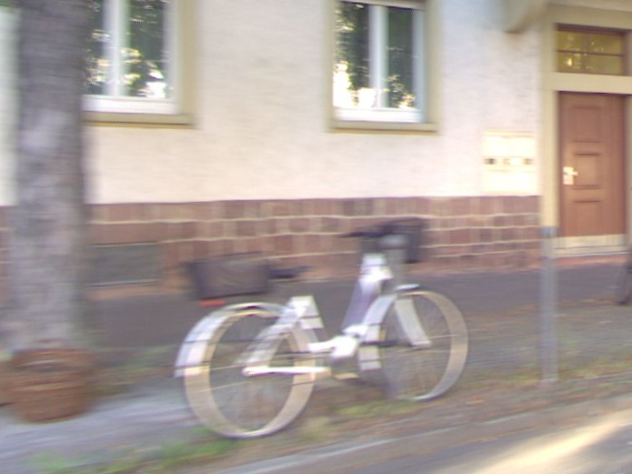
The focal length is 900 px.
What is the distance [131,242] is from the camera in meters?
9.95

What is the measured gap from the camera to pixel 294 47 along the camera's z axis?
10.5 metres

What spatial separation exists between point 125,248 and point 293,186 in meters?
1.88

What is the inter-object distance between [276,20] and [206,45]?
84 centimetres

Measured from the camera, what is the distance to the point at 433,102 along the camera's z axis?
1114 centimetres

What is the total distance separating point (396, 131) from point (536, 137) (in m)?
2.01

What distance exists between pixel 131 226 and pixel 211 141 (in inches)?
46.8

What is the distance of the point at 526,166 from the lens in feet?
38.1

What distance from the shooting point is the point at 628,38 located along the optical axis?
12150 mm

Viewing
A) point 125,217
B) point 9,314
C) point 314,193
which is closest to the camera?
point 9,314

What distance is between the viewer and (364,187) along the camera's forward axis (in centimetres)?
1089

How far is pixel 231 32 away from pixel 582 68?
16.0 feet

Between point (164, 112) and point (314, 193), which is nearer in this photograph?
point (164, 112)

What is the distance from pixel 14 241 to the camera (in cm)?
627

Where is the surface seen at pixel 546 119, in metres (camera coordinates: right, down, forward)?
(3.04, -1.49, 11.70)

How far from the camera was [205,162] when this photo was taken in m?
10.2

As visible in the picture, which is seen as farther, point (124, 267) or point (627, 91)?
point (627, 91)

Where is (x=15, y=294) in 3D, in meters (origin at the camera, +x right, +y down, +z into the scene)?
(-1.81, 0.32, 6.26)

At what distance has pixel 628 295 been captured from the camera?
8.62 meters

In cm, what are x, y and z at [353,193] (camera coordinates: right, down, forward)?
(45, -49, 1086)

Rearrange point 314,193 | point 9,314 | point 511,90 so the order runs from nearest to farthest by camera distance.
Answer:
point 9,314, point 314,193, point 511,90

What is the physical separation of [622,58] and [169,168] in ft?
21.6

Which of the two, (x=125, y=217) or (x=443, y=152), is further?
(x=443, y=152)
